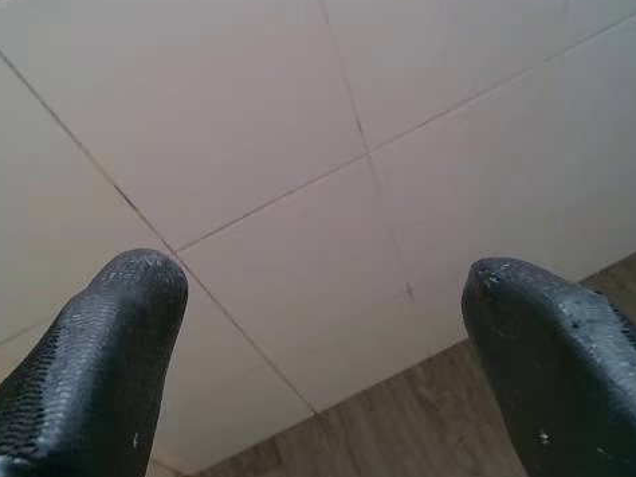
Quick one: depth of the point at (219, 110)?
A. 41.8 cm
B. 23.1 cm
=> A
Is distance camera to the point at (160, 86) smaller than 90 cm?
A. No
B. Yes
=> B
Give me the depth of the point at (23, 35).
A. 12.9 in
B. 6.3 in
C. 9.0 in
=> A
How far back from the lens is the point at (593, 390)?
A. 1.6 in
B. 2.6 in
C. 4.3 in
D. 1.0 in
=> B
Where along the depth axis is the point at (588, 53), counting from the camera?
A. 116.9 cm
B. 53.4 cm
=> B
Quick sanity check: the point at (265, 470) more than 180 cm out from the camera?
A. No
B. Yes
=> A
